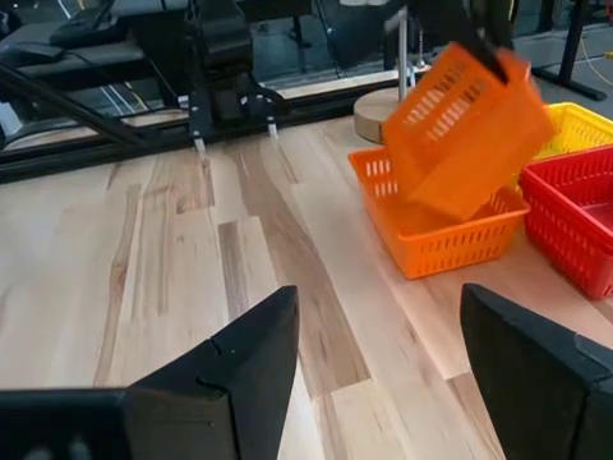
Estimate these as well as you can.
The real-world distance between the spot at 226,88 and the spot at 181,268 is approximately 0.311 meters.
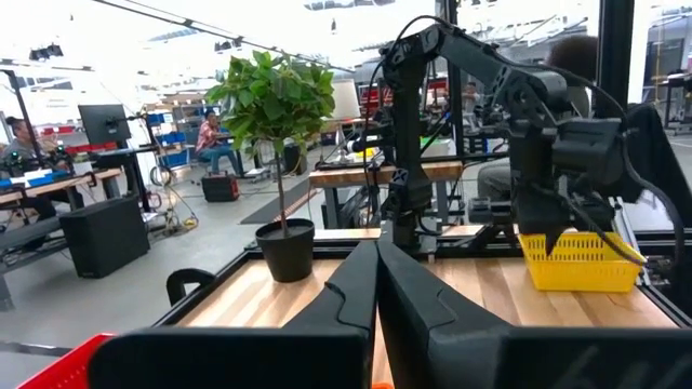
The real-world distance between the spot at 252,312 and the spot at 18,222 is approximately 3.748 meters.
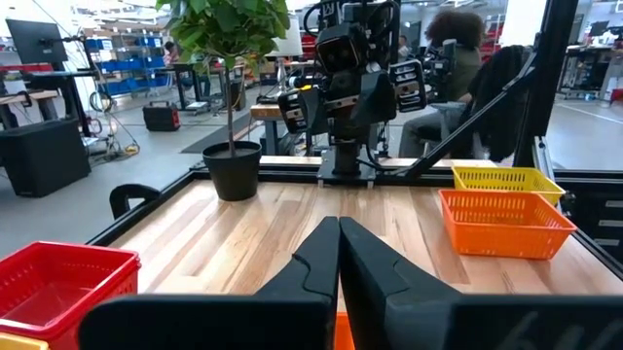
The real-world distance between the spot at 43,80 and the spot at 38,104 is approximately 0.313 meters.
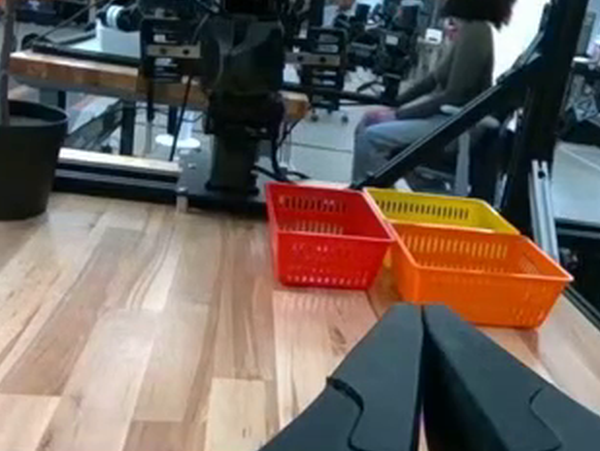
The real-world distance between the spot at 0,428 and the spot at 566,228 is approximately 0.729 meters.
